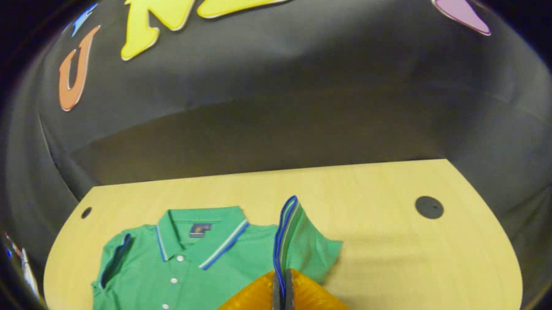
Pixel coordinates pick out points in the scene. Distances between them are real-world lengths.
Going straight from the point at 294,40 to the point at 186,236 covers 36 cm.
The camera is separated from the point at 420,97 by 25 cm.
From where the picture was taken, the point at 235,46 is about 24 cm away.
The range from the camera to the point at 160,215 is 33 cm.
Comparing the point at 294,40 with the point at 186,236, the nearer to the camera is the point at 294,40.
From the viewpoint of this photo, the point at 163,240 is 25 cm away.
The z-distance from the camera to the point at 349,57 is 23 cm.
